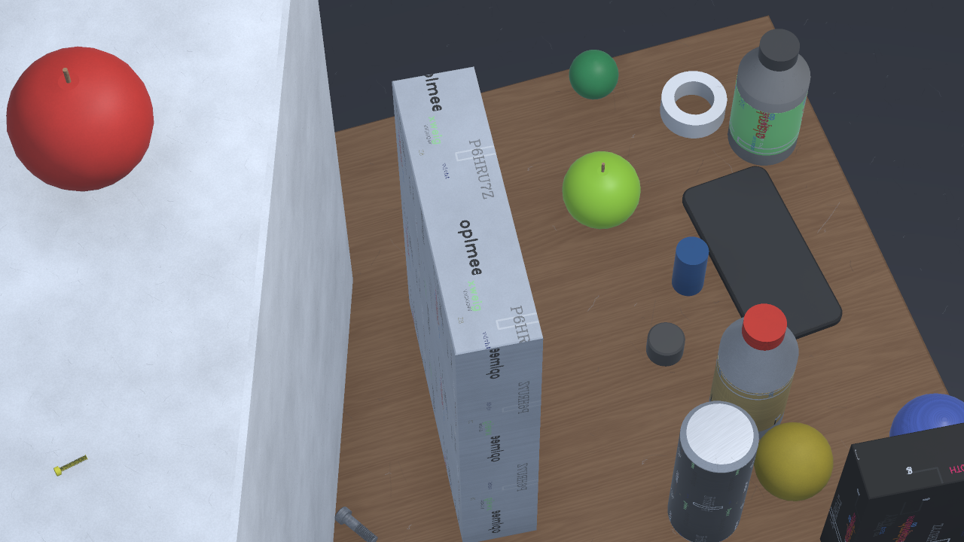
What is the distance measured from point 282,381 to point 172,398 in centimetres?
13.8

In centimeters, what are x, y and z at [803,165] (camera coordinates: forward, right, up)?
(170.2, 25.5, 8.4)

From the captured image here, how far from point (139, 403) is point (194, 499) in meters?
0.06

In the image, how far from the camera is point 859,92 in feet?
8.53

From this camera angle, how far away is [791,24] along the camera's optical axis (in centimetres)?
265.0

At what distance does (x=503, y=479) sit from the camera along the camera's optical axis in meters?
1.46

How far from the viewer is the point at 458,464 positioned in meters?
1.44

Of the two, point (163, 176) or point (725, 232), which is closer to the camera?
point (163, 176)

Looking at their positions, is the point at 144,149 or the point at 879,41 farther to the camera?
the point at 879,41

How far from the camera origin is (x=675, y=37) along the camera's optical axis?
2.64m

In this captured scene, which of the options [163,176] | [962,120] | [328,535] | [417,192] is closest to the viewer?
[163,176]

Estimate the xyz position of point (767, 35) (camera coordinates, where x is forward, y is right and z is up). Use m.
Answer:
(1.612, 0.215, 0.177)

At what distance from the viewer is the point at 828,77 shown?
2.61 metres

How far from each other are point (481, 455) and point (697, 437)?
0.15 metres

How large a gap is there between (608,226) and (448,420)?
26.7 centimetres

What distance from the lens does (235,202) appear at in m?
1.13

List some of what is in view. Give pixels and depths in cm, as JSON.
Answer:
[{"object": "phone", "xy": [761, 250], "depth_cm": 165.5}, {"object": "ball", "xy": [794, 461], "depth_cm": 151.7}]

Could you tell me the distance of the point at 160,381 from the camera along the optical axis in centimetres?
108.0
